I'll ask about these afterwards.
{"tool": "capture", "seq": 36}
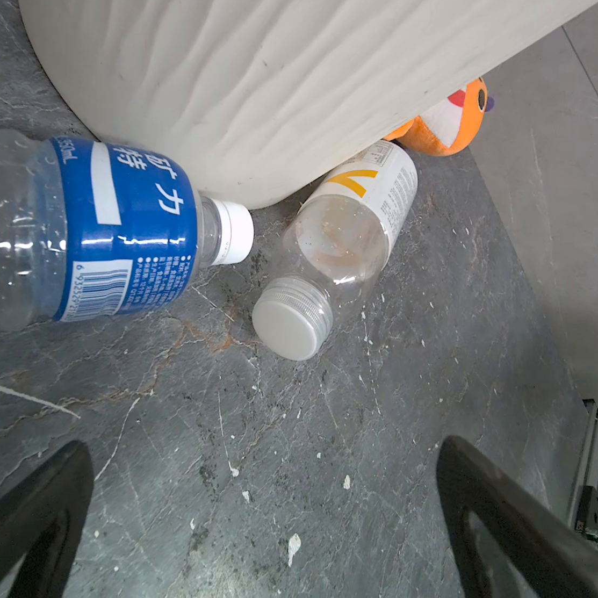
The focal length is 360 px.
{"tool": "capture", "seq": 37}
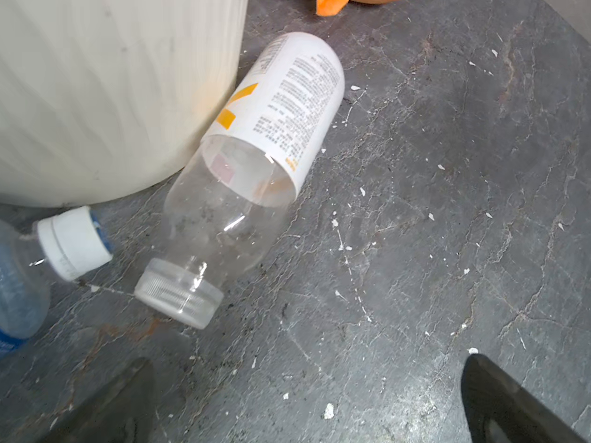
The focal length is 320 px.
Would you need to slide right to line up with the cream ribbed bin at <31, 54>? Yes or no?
No
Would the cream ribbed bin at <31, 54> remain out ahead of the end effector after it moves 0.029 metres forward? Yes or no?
Yes
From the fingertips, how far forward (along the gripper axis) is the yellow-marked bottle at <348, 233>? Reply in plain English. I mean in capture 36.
Along the tool axis, the yellow-marked bottle at <348, 233> sits beyond the tool tip by 0.127 metres.
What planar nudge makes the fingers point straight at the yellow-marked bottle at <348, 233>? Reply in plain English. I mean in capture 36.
The sideways and vertical offset from the gripper's axis to the yellow-marked bottle at <348, 233> is 0.049 metres to the right and 0.008 metres up.
